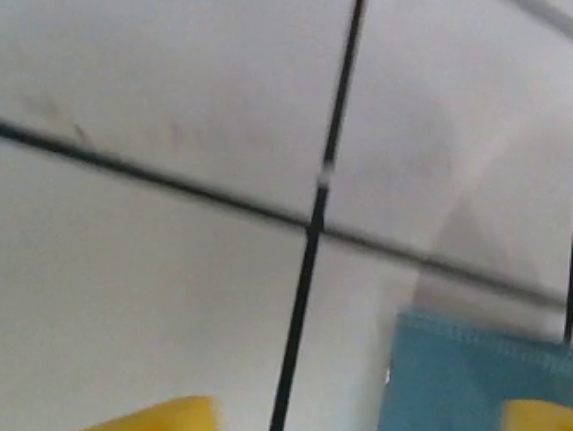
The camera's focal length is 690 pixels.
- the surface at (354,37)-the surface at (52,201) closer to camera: The surface at (52,201)
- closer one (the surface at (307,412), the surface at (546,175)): The surface at (307,412)
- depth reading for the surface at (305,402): 17.3 centimetres
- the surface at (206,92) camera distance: 17.0 centimetres
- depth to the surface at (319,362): 17.6 centimetres
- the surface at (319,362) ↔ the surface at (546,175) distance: 10.5 centimetres
